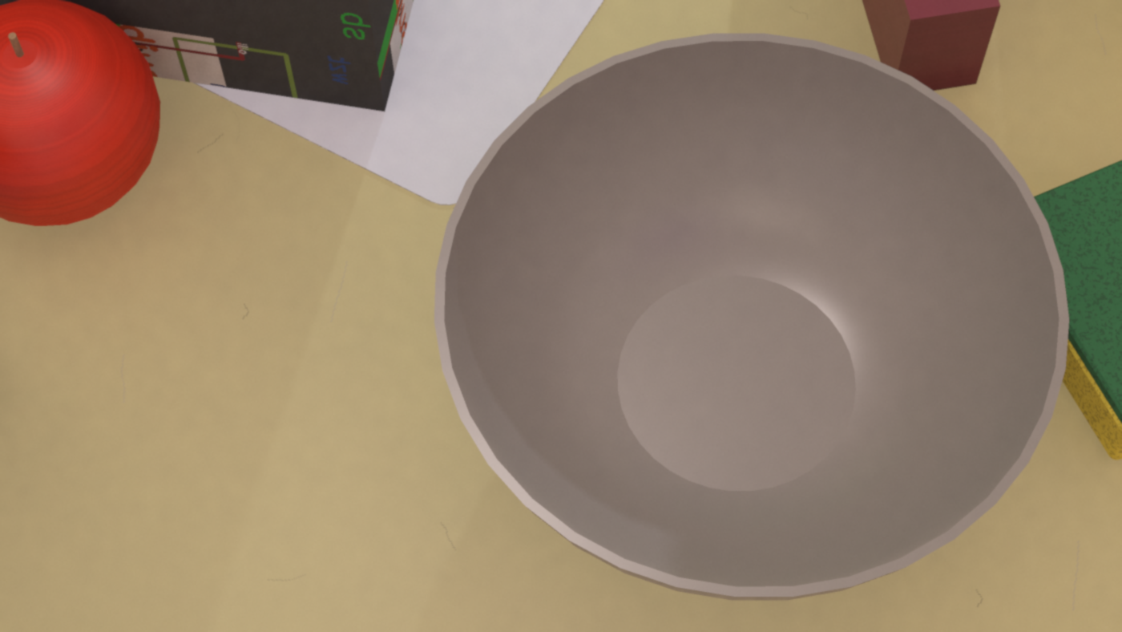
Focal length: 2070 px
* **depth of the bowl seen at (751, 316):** 0.69 metres
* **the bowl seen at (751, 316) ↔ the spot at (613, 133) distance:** 0.08 metres
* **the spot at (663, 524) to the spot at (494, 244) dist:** 0.10 metres
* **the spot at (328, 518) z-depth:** 0.66 metres
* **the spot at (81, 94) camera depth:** 0.66 metres
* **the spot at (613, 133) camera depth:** 0.68 metres
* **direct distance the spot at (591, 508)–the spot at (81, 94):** 0.21 metres
